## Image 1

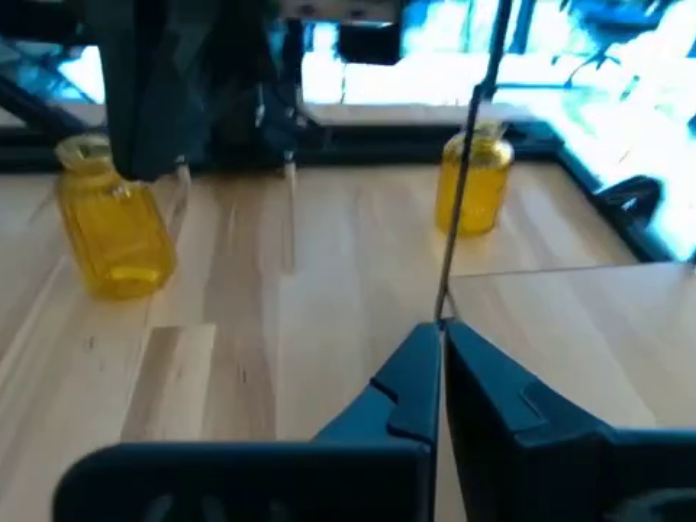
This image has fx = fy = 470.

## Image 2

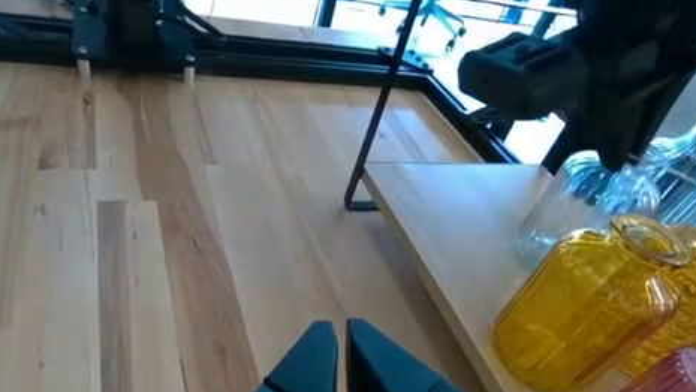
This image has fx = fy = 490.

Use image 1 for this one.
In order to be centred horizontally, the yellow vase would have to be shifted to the right.
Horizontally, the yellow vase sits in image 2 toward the right.
